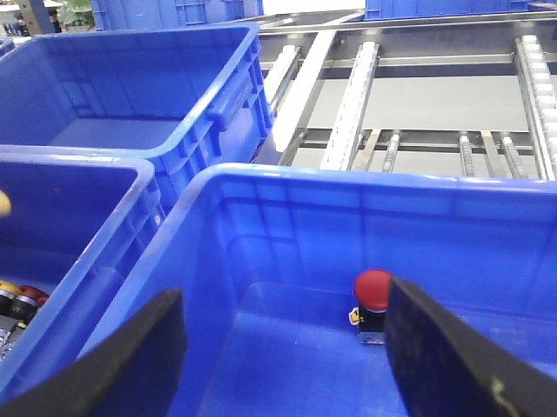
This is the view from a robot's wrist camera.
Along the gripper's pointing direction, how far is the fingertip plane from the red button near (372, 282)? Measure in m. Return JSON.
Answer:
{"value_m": 0.204}
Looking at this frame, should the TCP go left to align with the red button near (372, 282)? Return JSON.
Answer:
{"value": false}
